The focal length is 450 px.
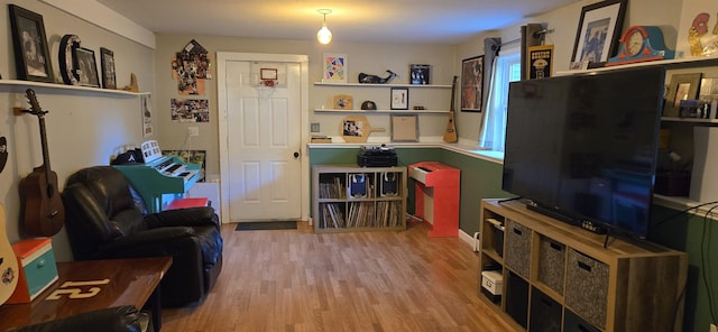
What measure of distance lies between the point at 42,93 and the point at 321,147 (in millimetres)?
2904

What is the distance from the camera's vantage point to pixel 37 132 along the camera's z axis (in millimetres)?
2691

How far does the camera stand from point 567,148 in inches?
102

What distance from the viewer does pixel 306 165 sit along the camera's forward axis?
5.36 meters

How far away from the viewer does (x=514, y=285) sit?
2916 mm

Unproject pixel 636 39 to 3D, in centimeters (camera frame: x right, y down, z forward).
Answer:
(154, -70, 250)

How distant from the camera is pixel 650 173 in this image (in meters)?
2.04

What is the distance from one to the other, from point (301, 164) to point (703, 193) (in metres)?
4.00

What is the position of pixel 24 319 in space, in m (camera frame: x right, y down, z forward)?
(-1.51, 0.69, 2.04)

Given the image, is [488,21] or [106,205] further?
[488,21]

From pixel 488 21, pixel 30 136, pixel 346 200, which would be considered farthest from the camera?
pixel 346 200

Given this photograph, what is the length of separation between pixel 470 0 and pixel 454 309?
218cm

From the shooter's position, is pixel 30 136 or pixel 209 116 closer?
pixel 30 136

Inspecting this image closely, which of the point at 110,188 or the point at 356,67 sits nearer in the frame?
the point at 110,188

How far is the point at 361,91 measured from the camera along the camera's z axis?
212 inches

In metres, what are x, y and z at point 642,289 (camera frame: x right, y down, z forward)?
(1.30, 0.57, 2.07)

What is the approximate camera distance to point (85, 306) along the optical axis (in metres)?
2.19

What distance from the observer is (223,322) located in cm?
291

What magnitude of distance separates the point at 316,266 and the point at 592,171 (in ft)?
7.85

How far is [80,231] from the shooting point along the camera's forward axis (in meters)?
2.82

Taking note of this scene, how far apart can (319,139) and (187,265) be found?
8.36ft

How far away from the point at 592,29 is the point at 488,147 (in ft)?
5.45

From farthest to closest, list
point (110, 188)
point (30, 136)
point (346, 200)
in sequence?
point (346, 200) → point (110, 188) → point (30, 136)
